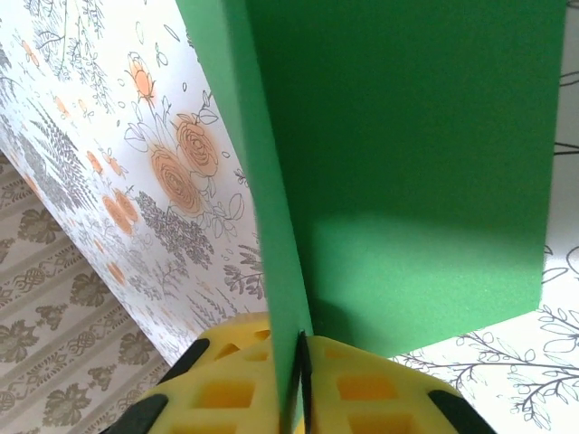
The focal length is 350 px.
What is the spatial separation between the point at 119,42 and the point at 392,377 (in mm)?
162

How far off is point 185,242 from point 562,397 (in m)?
0.20

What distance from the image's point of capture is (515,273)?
87mm

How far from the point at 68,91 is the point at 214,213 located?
135 mm

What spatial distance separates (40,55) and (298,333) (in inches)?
9.54

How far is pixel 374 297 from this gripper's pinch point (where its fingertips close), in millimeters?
39

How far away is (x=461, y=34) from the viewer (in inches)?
2.62

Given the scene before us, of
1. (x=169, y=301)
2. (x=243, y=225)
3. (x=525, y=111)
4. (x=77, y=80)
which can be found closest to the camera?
(x=525, y=111)

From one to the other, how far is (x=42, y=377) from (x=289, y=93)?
0.69 metres

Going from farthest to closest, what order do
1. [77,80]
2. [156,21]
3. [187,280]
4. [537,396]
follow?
[187,280], [77,80], [156,21], [537,396]

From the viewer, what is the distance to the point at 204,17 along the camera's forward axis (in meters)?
0.11

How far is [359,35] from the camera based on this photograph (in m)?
0.08

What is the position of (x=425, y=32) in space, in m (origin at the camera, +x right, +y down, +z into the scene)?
(0.027, -0.037, 0.070)

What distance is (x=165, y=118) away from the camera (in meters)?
0.16

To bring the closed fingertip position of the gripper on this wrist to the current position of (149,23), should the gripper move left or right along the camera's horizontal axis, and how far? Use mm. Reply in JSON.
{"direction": "left", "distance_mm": 54}

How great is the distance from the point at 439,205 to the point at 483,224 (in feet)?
0.04

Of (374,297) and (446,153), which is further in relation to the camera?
(374,297)

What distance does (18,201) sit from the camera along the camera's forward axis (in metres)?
0.60

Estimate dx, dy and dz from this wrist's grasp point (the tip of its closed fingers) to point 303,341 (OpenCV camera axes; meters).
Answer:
(0.002, -0.005, -0.006)

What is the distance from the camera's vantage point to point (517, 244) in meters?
0.08

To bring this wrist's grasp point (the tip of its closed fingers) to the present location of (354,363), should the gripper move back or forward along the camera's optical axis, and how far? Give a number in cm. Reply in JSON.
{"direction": "back", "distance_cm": 2.0}

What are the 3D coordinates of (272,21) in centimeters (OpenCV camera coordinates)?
(-0.5, -5.0, 8.9)

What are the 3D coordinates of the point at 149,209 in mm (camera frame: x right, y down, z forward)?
(-97, -5, 239)

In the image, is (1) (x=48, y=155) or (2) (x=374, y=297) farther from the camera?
(1) (x=48, y=155)

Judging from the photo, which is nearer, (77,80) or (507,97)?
(507,97)

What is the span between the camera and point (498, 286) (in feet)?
0.30

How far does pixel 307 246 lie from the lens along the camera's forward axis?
0.401ft
